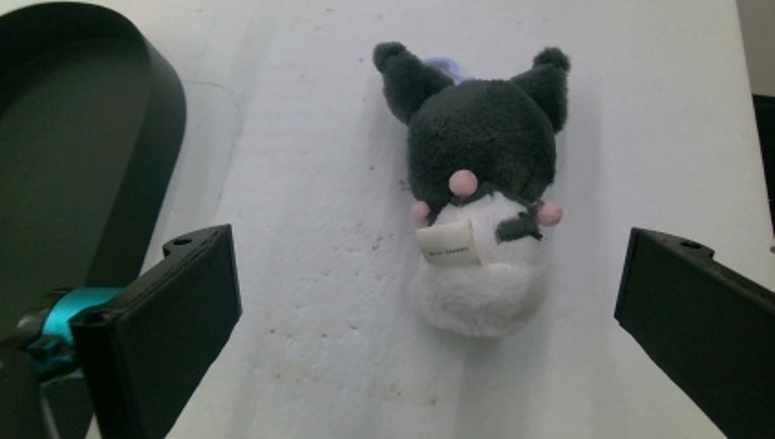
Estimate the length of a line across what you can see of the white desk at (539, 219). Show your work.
Actual size ≈ 25.7 cm
Endpoints: (223, 219), (766, 219)
Size in the image = 766 - 223 = 543 px
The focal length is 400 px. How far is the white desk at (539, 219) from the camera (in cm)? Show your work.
Distance from the camera = focal length × actual size / size in the image = 400 × 25.7 / 543 = 18.9 cm
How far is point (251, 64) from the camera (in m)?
0.238
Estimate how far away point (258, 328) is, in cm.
18.8
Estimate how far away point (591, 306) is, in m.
0.173
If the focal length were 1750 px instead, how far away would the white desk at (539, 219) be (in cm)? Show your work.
Distance from the camera = focal length × actual size / size in the image = 1750 × 25.7 / 543 = 82.8 cm
